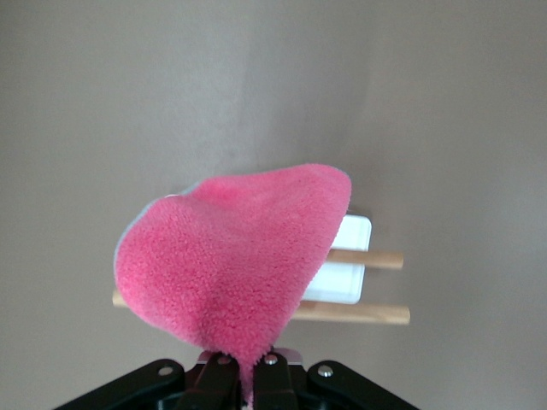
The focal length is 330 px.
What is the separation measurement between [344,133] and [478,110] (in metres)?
0.164

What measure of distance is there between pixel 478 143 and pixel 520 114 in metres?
0.060

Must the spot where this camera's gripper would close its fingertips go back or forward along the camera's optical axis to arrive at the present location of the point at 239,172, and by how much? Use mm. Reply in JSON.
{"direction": "forward", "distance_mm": 217}

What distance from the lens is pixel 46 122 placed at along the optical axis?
36.1 cm

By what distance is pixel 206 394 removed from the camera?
0.092 metres

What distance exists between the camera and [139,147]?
1.217ft

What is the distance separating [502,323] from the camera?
42.6 cm

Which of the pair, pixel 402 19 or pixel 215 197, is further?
pixel 402 19

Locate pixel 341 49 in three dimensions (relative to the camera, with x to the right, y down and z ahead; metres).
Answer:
(0.074, -0.180, 0.372)

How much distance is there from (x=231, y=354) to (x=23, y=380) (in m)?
0.425

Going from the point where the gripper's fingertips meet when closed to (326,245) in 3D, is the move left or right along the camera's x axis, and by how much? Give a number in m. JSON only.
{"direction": "right", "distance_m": 0.037}

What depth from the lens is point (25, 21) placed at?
348 mm

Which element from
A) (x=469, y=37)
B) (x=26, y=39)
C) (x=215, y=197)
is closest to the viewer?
(x=215, y=197)

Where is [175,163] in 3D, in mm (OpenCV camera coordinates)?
(-114, -51, 375)

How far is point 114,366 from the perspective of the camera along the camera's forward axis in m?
0.400

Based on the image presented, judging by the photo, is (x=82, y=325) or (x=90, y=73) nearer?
(x=90, y=73)

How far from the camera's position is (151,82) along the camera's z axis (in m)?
0.363

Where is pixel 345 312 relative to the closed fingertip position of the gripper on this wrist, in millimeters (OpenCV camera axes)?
(67, 23, 107)

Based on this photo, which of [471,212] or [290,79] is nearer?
[290,79]

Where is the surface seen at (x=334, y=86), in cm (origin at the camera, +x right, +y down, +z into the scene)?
(6.6, -13.9, 37.6)

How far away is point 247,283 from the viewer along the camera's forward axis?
145 mm

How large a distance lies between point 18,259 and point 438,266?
501mm

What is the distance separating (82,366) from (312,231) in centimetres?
38.5

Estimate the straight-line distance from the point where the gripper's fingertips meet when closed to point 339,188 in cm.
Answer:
9.5

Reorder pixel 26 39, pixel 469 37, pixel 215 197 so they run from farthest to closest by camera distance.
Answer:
pixel 469 37, pixel 26 39, pixel 215 197

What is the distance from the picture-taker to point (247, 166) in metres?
0.381

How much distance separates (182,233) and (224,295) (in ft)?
0.129
